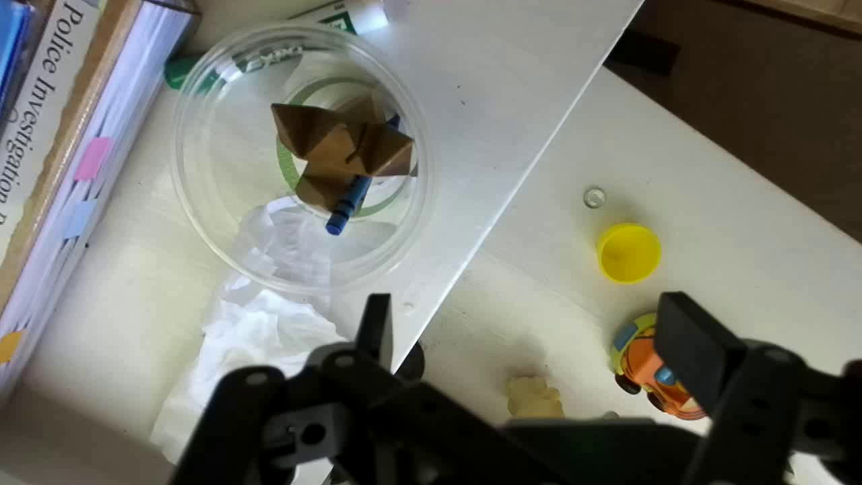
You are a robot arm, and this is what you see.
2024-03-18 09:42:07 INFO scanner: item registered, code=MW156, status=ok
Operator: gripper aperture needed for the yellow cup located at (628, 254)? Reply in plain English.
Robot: About 63 mm across.
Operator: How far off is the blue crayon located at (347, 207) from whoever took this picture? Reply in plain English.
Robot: Looks like 236 mm.
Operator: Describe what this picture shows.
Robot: A black gripper reaches over pale surfaces holding a clear container with a folded brown object and a blue crayon, crumpled white material, a green and white marker, books or binders, a small yellow cup and a colorful toy car.
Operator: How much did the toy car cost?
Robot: Can't tell from the photo.
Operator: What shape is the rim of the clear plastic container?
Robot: The rim is round.
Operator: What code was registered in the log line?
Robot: MW156
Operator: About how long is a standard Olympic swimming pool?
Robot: An Olympic swimming pool is 50 meters long.
